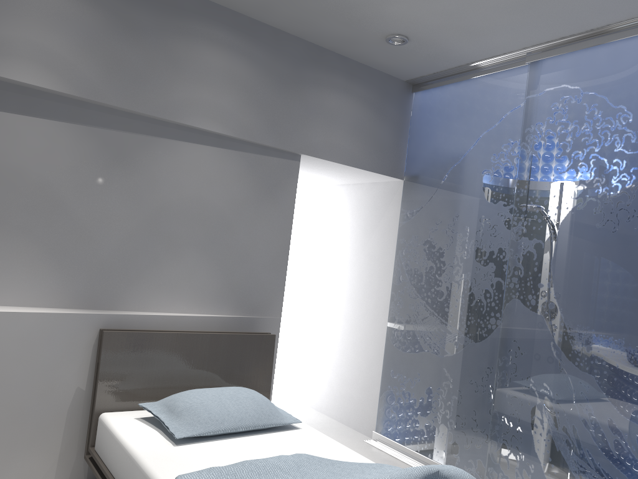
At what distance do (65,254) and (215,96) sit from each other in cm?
124

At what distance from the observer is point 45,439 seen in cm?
274

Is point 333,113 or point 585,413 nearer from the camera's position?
point 585,413

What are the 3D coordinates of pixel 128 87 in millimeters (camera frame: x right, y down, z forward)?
(-1032, -824, 2987)

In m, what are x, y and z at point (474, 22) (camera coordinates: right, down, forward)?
(0.88, -1.23, 3.13)

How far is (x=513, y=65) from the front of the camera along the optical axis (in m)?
3.54

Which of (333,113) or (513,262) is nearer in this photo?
(513,262)

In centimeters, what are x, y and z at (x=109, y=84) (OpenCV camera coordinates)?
(-111, -82, 293)

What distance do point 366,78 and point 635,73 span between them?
175 cm

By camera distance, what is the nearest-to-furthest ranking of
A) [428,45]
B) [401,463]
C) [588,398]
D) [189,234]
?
[588,398] < [189,234] < [428,45] < [401,463]

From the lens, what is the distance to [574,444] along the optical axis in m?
2.92

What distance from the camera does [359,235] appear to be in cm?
464

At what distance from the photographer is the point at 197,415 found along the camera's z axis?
259cm

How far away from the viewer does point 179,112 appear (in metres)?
3.17

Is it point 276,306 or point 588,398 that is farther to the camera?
point 276,306

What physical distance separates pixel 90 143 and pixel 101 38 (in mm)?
550

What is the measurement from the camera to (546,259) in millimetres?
3170

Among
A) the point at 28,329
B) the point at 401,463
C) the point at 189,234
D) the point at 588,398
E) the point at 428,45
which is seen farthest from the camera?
the point at 401,463

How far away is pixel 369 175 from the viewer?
425 cm

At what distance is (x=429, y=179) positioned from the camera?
13.2 feet

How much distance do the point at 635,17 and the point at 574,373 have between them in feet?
6.18

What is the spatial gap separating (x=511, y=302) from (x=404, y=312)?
93cm

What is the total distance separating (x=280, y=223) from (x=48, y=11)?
5.73ft
